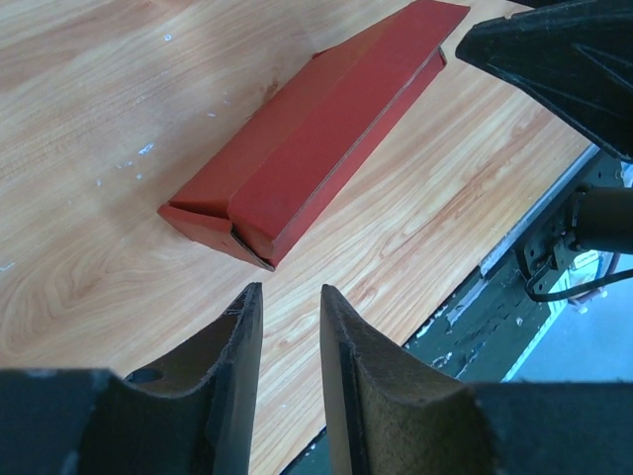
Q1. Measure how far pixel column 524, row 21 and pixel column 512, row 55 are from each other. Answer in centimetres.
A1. 1.3

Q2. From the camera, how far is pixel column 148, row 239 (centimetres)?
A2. 20.5

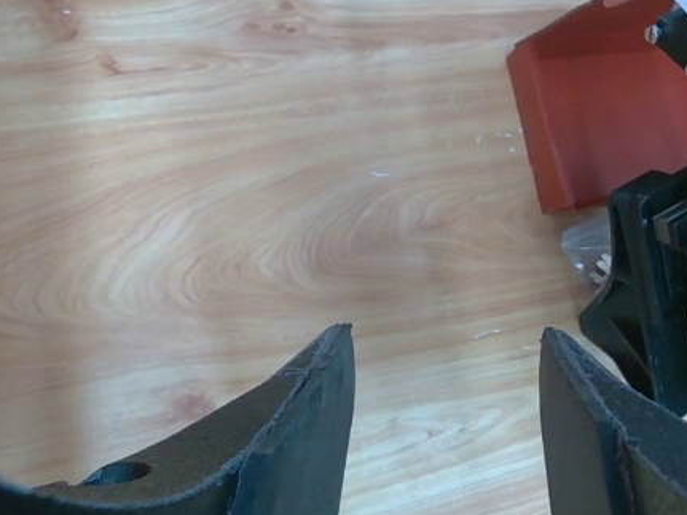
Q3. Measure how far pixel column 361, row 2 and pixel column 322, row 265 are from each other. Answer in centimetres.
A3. 12.4

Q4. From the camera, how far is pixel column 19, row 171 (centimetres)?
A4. 28.4

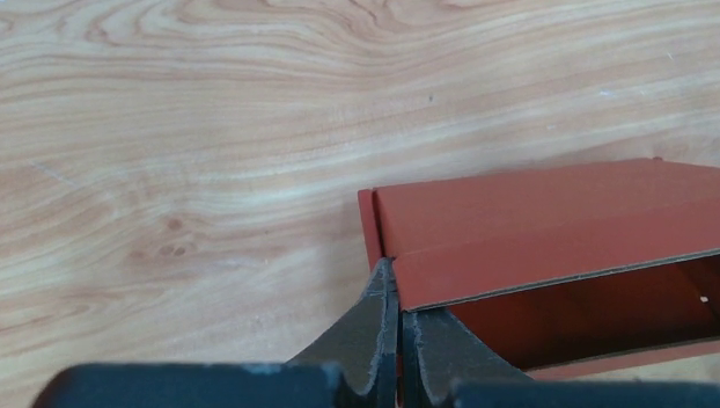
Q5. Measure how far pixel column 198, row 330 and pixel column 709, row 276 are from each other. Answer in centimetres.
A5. 19.4

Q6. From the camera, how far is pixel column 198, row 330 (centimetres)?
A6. 20.5

